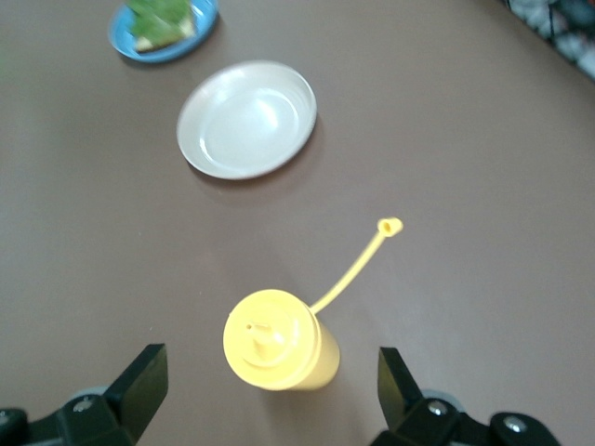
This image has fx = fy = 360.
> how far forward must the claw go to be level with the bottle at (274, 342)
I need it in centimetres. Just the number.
5.0
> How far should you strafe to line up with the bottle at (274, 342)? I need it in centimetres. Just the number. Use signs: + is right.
-0.4
